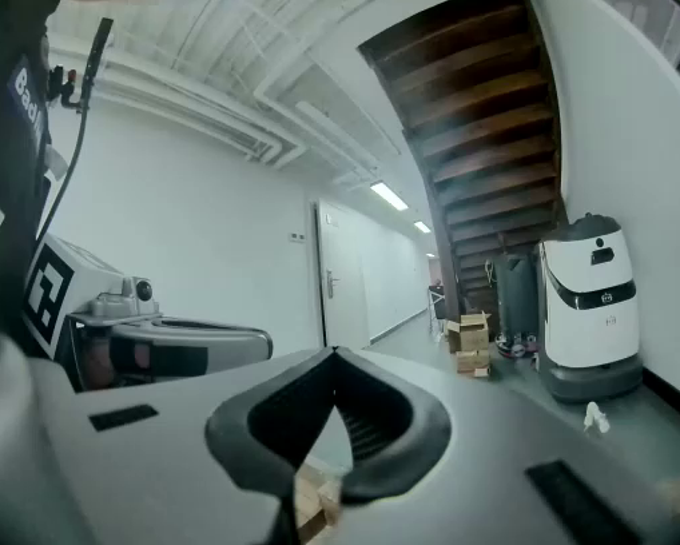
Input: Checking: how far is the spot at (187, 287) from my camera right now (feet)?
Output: 4 feet
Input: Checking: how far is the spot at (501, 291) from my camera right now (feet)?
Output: 6 feet
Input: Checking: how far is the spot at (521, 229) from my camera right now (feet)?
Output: 6 feet
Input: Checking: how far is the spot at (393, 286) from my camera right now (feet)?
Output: 13 feet
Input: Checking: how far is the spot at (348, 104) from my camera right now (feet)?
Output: 5 feet
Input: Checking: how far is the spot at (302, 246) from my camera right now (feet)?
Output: 7 feet
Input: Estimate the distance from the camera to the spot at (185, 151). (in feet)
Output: 4 feet
